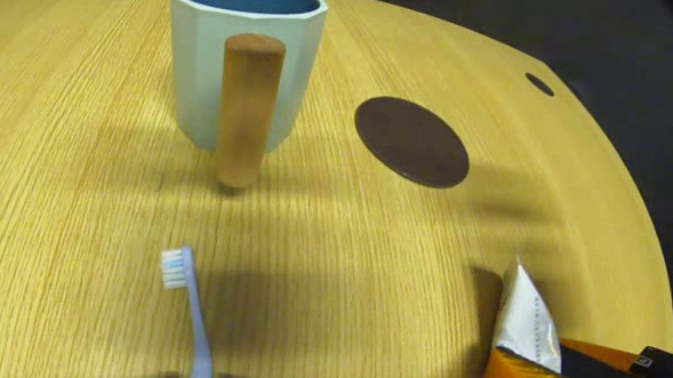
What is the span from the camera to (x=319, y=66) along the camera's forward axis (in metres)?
0.310

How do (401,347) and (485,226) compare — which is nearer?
(401,347)

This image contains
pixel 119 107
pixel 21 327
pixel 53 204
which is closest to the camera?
pixel 21 327

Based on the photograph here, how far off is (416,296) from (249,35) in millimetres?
170

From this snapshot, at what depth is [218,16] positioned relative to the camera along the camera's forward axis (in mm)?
149

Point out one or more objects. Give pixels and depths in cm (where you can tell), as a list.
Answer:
- toothpaste (525, 336)
- round dark brown coaster (411, 143): 27.6 cm
- light blue cup (247, 55): 13.3 cm
- wooden handle (247, 111): 15.1 cm

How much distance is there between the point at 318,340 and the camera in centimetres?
16.3

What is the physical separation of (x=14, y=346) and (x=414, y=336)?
0.675 feet

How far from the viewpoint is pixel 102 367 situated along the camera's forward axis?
0.118 meters

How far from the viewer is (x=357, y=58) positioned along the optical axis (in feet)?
1.114

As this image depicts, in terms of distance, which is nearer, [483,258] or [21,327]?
[21,327]

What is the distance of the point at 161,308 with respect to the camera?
146 mm

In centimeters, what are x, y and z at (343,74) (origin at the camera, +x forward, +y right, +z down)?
(31.1, 1.3, -11.3)

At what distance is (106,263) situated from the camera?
0.149 meters

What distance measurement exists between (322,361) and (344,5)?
46.5cm

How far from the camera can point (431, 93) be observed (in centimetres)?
34.1

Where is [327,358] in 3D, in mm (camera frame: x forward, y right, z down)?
(159, 1, 90)

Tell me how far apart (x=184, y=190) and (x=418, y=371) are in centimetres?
17.2
